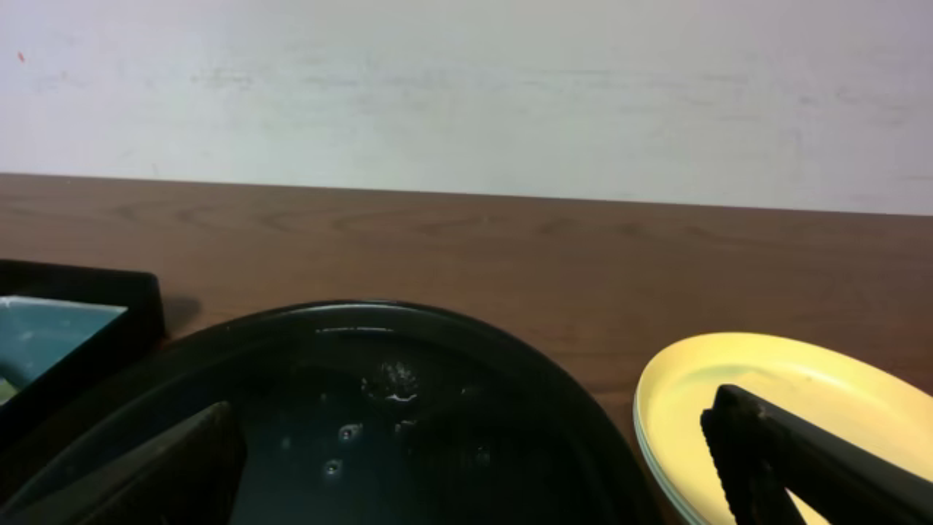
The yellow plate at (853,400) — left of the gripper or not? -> Nope
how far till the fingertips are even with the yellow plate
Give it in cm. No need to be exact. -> Still 17 centimetres.
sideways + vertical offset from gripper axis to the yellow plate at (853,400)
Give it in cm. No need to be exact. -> It's 25 centimetres right and 14 centimetres down in the gripper's frame.
